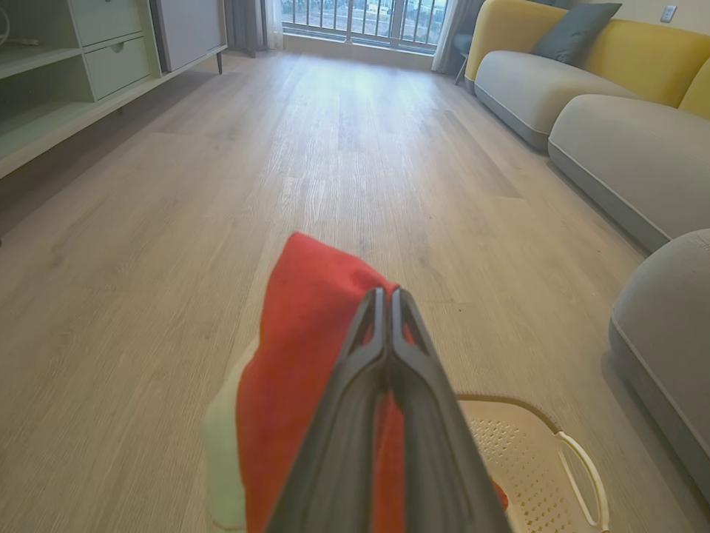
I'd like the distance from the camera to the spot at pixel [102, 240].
About 97.9 cm.
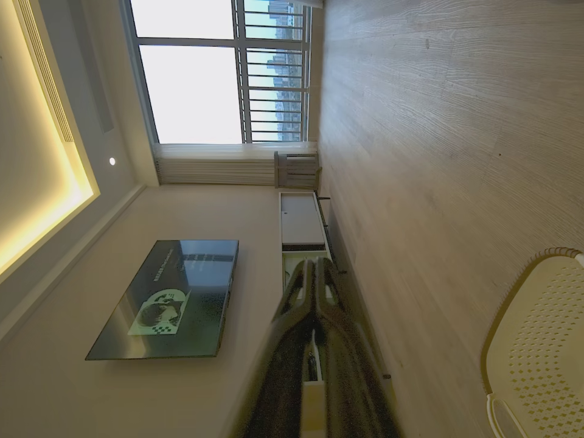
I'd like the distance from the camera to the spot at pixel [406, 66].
About 113.0 cm.
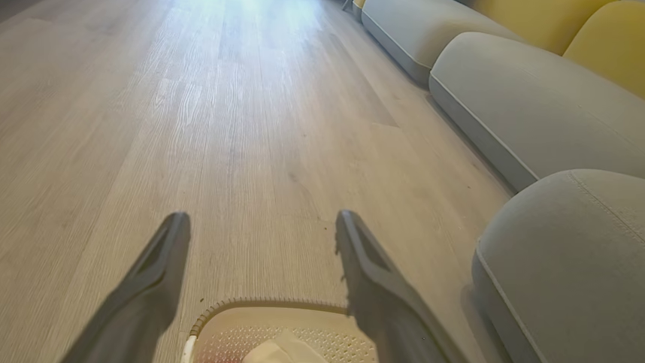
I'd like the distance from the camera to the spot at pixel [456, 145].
About 153.6 cm.
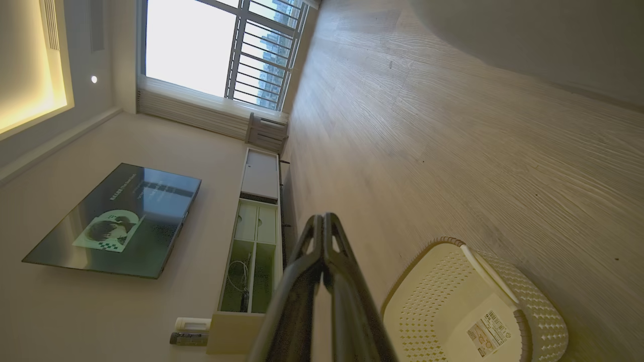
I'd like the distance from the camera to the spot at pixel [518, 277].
About 38.9 cm.
